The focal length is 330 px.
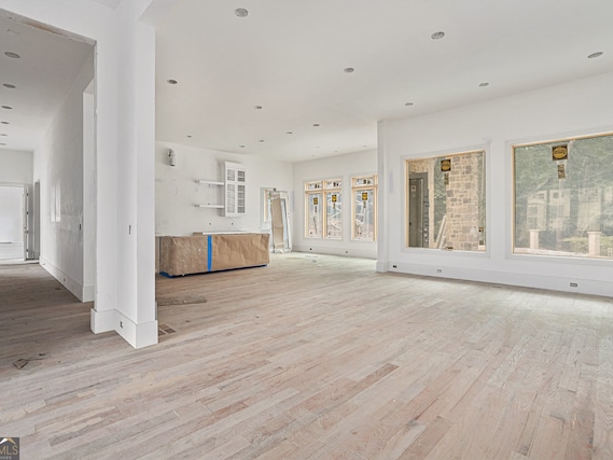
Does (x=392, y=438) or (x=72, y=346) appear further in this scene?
(x=72, y=346)

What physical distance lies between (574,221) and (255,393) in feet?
18.1

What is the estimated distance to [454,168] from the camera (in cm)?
629

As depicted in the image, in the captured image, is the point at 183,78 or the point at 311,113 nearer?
the point at 183,78

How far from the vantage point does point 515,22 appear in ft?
11.3

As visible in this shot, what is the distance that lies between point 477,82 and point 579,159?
1954 millimetres

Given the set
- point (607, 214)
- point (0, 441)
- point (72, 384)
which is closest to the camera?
point (0, 441)

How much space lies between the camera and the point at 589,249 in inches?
196

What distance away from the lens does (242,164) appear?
400 inches

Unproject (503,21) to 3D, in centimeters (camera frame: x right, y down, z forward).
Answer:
(202, -215, 342)

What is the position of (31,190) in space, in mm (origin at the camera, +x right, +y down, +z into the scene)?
(-7601, -1100, 8762)

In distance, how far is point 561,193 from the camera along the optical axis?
5.22m

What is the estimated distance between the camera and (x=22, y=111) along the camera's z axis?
19.0 feet

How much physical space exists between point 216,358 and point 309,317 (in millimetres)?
1325

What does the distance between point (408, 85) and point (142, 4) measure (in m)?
3.74

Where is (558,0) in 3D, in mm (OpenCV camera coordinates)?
(2347, -2141, 3122)

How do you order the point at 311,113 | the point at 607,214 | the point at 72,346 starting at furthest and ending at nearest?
the point at 311,113, the point at 607,214, the point at 72,346

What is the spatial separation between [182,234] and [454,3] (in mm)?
7810

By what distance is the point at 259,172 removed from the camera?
1069cm

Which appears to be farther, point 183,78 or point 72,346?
point 183,78

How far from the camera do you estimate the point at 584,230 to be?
5034 mm

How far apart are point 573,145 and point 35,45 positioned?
7.38m

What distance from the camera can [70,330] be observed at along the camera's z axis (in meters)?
3.09
